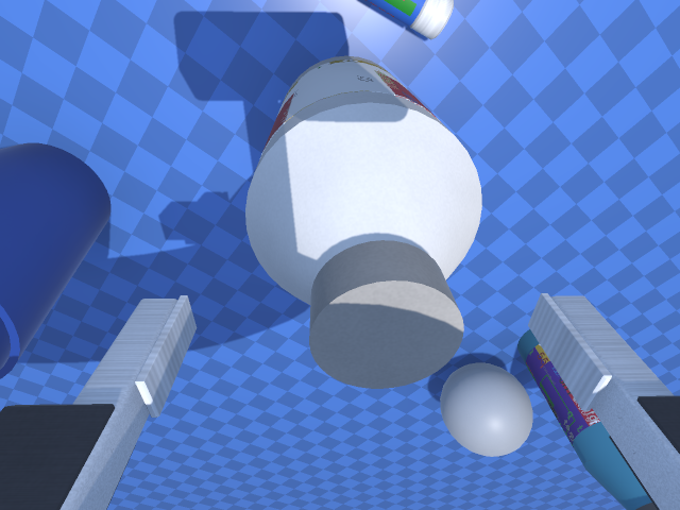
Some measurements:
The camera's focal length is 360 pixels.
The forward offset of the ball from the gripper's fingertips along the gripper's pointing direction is seven centimetres.
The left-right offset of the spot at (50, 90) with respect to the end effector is fourteen centimetres to the left.
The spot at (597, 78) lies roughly eighteen centimetres from the fingertips.
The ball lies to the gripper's right.
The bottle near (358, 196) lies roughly four centimetres from the fingertips.
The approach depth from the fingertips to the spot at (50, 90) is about twelve centimetres.
